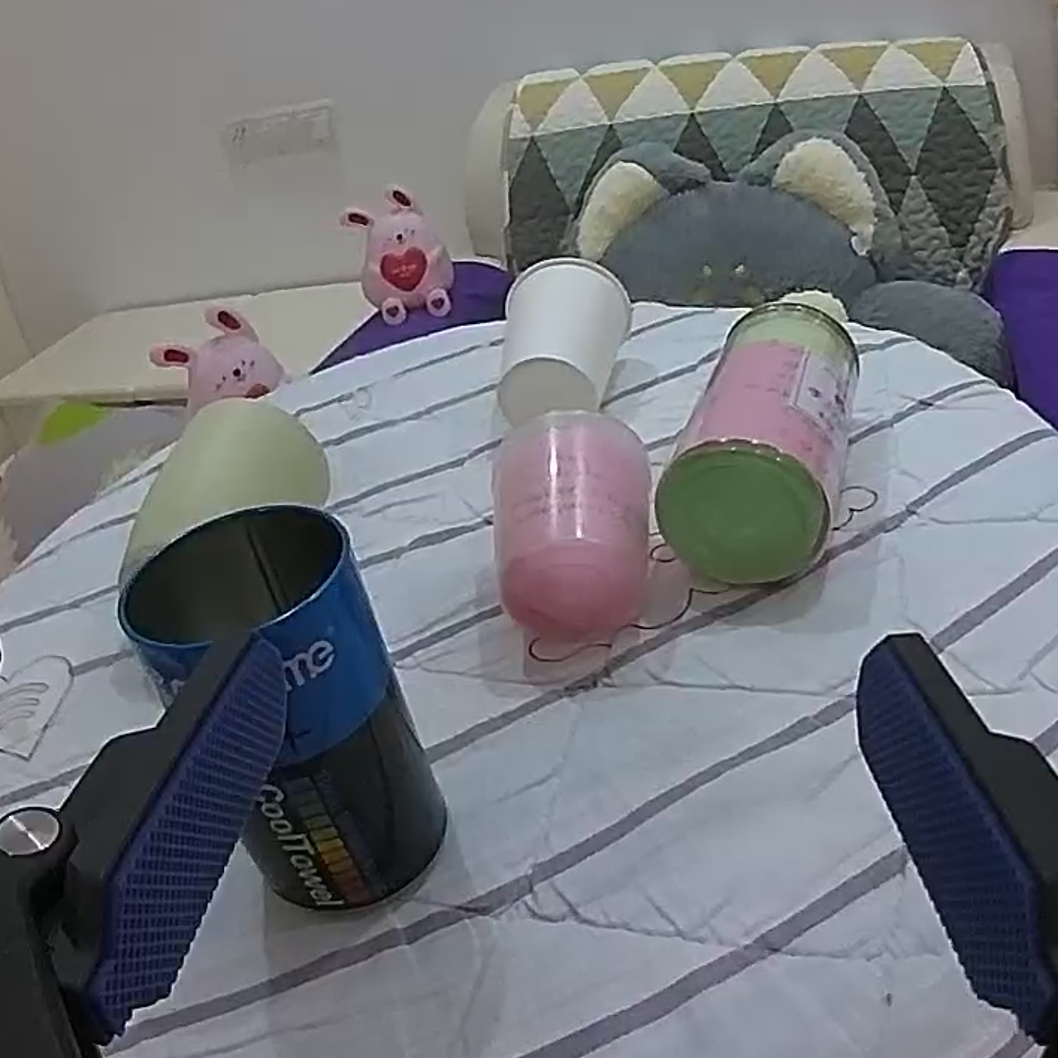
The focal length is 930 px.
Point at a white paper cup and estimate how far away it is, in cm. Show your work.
Location: (570, 311)
Edges: (504, 338), (618, 348)
Size in the image = √((618 - 504)² + (348 - 338)²) = 114 px
True size ≈ 6.0 cm
Depth = focal length × true size / size in the image = 930 × 6.0 / 114 = 48.9 cm
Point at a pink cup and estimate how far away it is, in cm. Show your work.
Location: (570, 472)
Edges: (572, 413), (572, 637)
Size in the image = 637 - 413 = 224 px
True size ≈ 8.4 cm
Depth = focal length × true size / size in the image = 930 × 8.4 / 224 = 34.9 cm
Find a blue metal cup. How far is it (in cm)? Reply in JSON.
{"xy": [345, 818], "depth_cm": 22.4}
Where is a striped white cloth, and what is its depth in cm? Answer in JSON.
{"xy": [661, 1054], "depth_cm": 18.4}
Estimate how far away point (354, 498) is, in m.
0.458
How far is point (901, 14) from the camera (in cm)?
112.0
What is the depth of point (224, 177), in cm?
158.2
